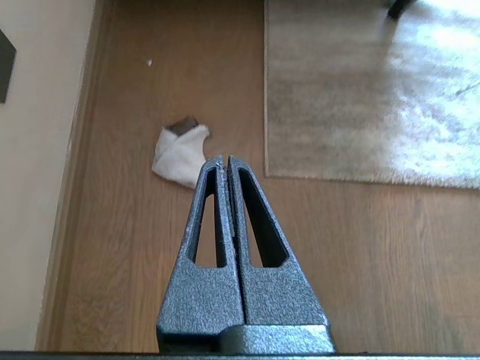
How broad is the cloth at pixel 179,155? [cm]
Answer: Roughly 10.6 cm.
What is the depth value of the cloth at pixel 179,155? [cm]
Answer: Looks like 69.0 cm.
